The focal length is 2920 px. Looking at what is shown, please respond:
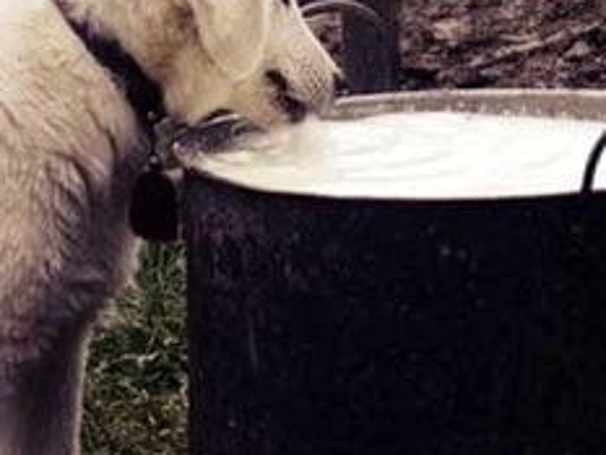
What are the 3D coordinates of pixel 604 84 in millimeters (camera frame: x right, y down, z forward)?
(994, -471, 9656)

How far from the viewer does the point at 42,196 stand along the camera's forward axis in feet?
17.8

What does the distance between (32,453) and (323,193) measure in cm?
137

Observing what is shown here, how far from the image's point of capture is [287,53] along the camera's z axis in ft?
17.5

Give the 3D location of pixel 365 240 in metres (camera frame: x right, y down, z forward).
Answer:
(0.10, 0.02, 4.69)

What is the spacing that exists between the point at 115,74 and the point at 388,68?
10.3 ft

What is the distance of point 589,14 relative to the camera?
10268 mm

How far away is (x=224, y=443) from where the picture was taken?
501 centimetres

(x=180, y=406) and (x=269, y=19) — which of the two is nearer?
(x=269, y=19)

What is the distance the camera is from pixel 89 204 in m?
5.49

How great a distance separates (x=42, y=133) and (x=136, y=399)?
77.4 inches

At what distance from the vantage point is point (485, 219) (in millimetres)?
4619

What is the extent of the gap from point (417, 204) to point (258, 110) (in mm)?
790

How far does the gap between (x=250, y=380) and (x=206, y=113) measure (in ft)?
2.21

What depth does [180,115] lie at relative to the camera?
5446mm

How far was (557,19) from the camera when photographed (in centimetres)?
1027

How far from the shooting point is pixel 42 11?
5571mm

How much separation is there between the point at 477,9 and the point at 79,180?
17.0ft

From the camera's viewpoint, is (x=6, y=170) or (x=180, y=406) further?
(x=180, y=406)

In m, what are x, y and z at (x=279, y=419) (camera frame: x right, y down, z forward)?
(-0.04, 0.32, 4.86)
